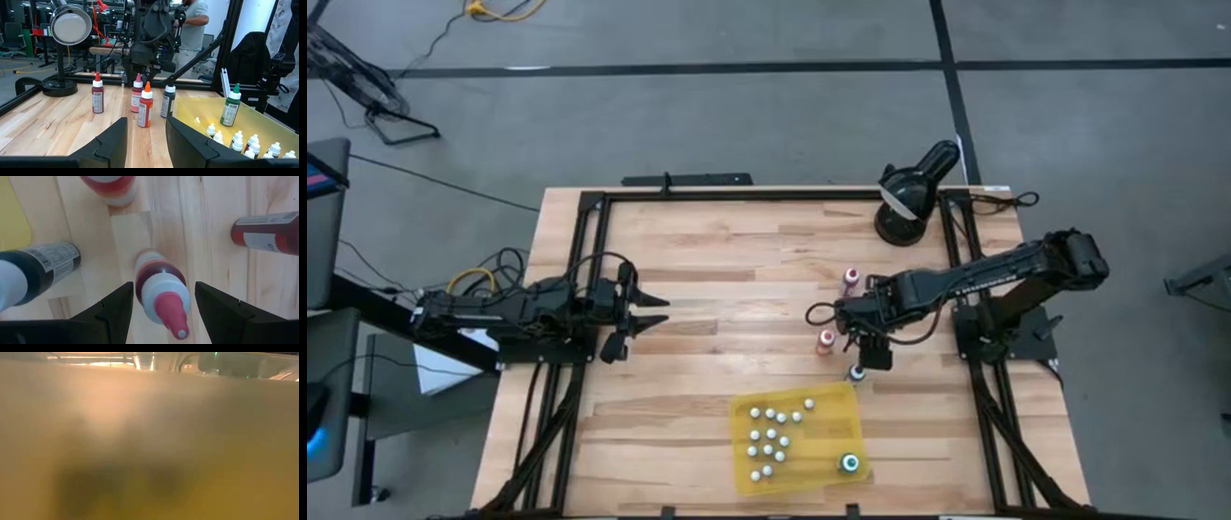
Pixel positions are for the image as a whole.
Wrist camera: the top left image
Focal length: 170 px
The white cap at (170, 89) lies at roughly 0.477 m from the camera.
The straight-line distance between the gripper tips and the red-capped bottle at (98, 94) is 0.392 m.
